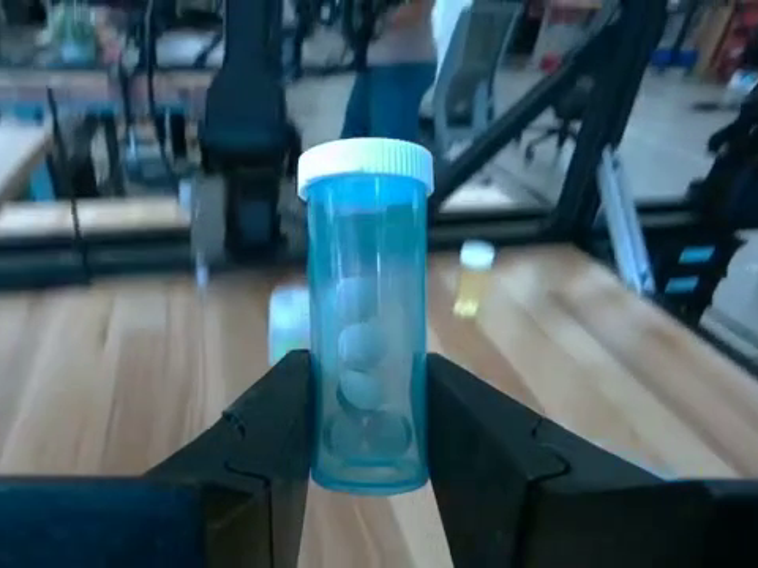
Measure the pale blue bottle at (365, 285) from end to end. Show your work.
Real size ≈ 6.3 cm
Endpoints: (365, 138), (365, 494)
Size in pixels = 494 - 138 = 356 px
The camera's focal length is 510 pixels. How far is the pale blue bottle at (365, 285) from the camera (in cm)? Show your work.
Depth = focal length · real size / size in pixels = 510 · 6.3 / 356 = 9.0 cm
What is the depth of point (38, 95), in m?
1.23
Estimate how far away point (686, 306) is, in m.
0.64
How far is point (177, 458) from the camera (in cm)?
6.2
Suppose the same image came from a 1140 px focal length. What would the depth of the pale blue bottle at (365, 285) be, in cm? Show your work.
Depth = focal length · real size / size in pixels = 1140 · 6.3 / 356 = 20.2 cm
